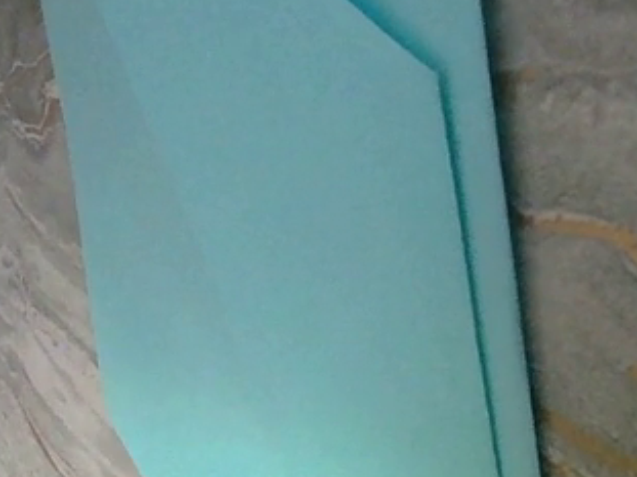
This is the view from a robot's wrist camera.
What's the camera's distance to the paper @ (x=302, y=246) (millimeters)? 92mm
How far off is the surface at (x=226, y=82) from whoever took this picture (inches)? 3.9in
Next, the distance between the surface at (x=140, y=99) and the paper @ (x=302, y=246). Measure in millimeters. 41mm
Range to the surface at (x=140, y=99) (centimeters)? 11.8cm
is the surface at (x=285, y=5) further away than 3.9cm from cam yes
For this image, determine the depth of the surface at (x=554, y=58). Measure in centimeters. 6.5cm
